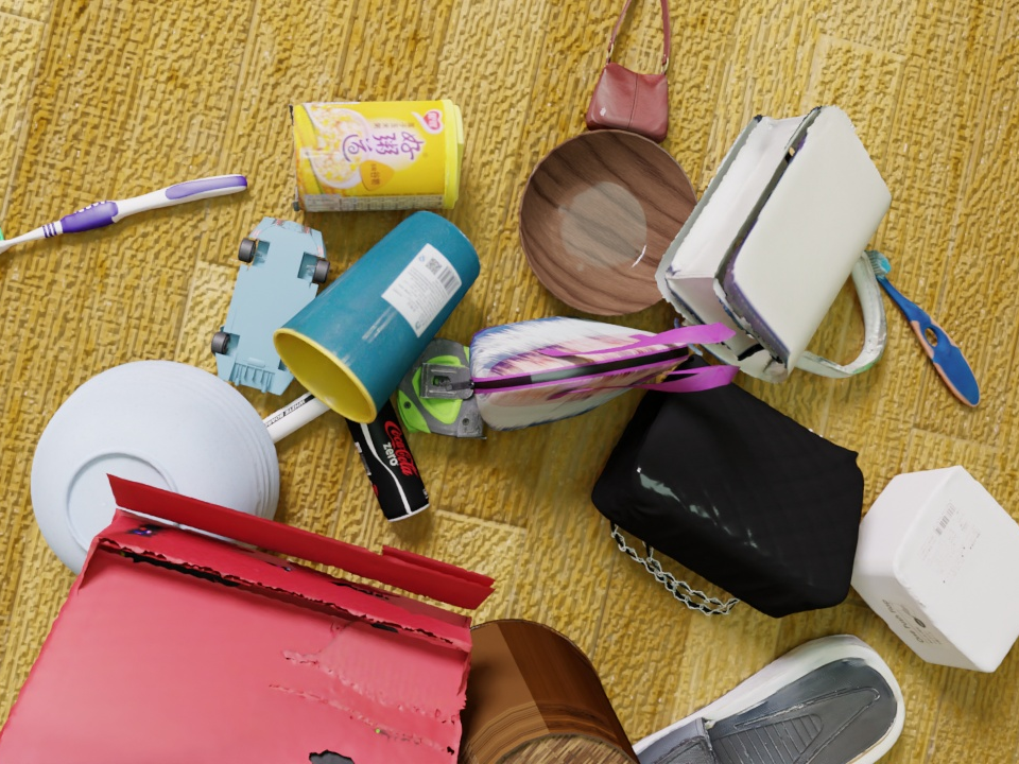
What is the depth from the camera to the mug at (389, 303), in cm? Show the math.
Edges: (308, 392), (465, 235)
True size parallel to the image plane ≈ 13.6 cm
Size in the image = √((465 − 308)² + (392 − 235)²) = 222 px
Focal length ≈ 970 px
Distance = focal length × true size / size in the image = 970 × 13.6 / 222 = 59.4 cm
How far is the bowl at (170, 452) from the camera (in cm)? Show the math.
Edges: (30, 499), (269, 433)
True size parallel to the image plane ≈ 14.7 cm
Size in the image = √((269 − 30)² + (499 − 433)²) = 248 px
Distance = focal length × true size / size in the image = 970 × 14.7 / 248 = 57.5 cm
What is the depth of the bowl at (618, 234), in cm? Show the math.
Edges: (607, 129), (607, 316)
True size parallel to the image plane ≈ 12.2 cm
Size in the image = 316 − 129 = 187 px
Distance = focal length × true size / size in the image = 970 × 12.2 / 187 = 63.3 cm
